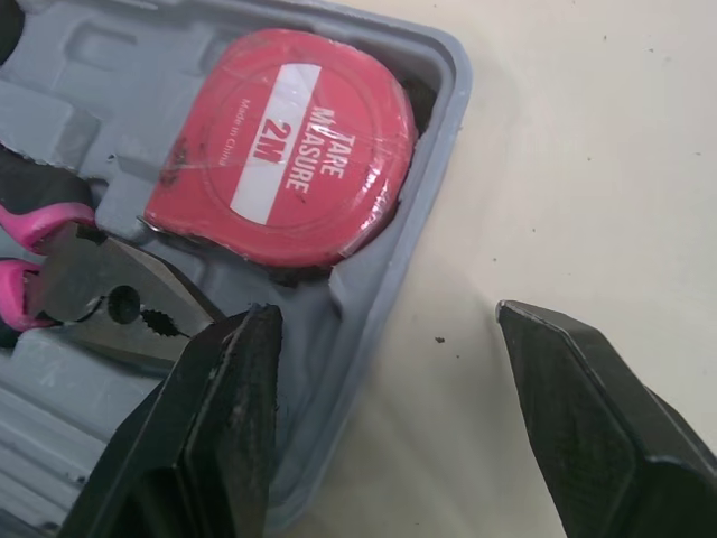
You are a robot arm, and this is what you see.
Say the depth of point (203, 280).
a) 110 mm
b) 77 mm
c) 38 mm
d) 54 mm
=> a
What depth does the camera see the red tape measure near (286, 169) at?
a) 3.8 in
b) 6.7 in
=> a
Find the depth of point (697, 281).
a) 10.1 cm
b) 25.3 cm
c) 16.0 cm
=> a
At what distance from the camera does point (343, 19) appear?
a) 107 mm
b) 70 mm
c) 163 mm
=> a
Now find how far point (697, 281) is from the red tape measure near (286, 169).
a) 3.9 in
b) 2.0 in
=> a
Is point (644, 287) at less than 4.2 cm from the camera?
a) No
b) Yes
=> a
